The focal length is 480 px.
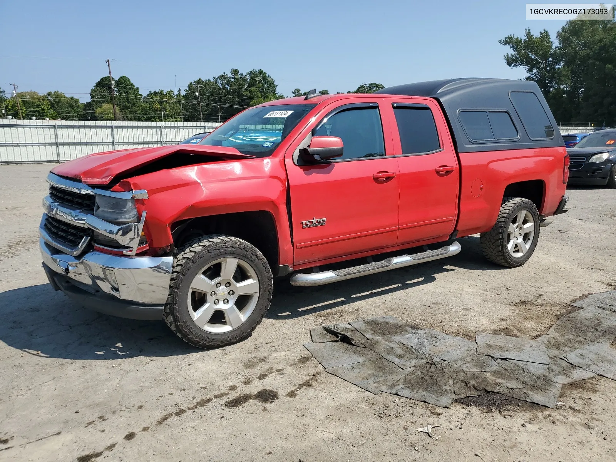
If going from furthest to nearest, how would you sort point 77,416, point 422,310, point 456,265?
point 456,265
point 422,310
point 77,416

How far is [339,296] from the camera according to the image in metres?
4.90

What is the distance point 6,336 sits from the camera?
3881 mm

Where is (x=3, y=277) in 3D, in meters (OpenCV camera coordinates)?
(-3.38, 0.51, 5.34)

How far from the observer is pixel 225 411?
2.89 m

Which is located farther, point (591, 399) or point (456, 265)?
point (456, 265)

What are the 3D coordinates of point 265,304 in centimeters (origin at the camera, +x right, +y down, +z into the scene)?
(-34, 59, 387)

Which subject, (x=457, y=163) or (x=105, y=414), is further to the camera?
(x=457, y=163)

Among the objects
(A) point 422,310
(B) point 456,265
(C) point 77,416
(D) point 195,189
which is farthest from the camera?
(B) point 456,265

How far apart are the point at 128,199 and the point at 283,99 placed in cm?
235

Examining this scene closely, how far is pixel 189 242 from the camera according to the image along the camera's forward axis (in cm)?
359

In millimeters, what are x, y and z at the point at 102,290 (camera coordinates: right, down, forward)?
(-1447, 423, 3404)

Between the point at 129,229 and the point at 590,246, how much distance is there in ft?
21.3

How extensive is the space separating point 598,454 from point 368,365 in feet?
4.70

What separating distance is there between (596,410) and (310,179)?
8.34 ft

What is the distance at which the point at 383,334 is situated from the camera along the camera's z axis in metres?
3.94

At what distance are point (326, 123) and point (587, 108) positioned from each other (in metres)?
65.1

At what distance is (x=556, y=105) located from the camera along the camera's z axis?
64750 mm

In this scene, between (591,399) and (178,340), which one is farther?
(178,340)

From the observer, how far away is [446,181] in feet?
16.2

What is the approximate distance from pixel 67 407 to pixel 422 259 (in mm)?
3310

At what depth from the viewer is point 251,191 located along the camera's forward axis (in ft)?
12.2

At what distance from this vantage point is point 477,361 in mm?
3477
